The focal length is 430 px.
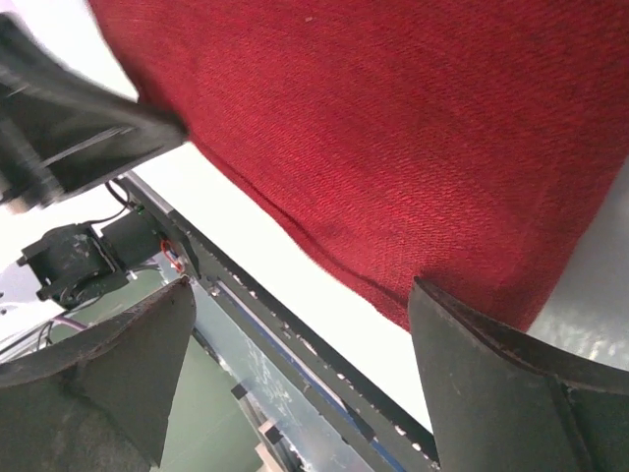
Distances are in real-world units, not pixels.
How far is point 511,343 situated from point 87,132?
0.238 metres

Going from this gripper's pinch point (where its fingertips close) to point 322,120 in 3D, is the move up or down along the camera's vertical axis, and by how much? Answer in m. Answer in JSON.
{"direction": "up", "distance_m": 0.056}

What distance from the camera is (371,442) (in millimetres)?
320

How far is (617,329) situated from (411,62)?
8.2 cm

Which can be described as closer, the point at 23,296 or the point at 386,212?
the point at 386,212

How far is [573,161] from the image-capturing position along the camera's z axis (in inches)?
3.37

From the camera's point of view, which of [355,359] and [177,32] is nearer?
[177,32]

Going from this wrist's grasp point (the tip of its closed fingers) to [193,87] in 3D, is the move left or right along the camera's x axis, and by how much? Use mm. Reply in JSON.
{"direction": "left", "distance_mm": 55}

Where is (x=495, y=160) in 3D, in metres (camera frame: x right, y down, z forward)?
(0.042, -0.018, 0.100)

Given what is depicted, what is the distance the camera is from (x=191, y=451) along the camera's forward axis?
1579mm

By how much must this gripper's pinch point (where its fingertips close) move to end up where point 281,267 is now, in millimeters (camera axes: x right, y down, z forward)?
(-16, 4, 127)

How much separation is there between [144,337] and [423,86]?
0.300ft

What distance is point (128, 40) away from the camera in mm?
230

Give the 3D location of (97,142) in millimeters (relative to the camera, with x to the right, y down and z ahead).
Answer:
(-125, -54, 239)

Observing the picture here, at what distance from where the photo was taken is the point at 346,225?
6.44 inches

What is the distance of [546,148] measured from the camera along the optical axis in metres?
0.088

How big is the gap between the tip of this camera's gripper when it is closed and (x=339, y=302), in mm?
86

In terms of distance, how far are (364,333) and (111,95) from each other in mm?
195

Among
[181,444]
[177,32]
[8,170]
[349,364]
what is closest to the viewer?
[177,32]

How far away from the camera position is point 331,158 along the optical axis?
151 millimetres

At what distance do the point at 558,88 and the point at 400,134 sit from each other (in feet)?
0.147

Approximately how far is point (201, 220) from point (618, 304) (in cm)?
32.5

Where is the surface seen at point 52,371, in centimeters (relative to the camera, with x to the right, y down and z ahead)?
(-4.4, 2.3, 7.0)

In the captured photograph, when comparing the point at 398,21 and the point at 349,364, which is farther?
the point at 349,364

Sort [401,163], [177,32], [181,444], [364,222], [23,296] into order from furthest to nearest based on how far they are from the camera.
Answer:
[181,444]
[23,296]
[177,32]
[364,222]
[401,163]

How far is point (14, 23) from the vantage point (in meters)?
0.237

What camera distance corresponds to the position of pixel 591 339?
0.111m
